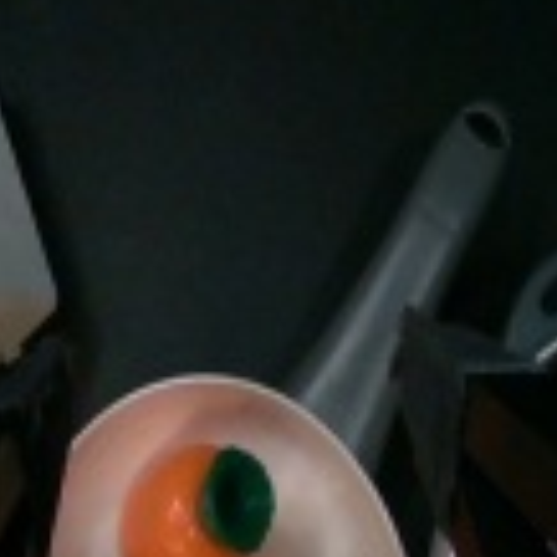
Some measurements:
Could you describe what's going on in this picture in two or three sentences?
A pale pink pan with a grey handle sits on a dark surface, holding a round orange object with a green piece on it. Parts of what look like a gripper show at the lower left and right edges. The picture is dim and rather blurry.
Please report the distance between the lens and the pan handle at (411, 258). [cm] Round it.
About 24 cm.
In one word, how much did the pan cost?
Unknown
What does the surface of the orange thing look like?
It looks smooth and a little shiny, with a few small bright highlights.
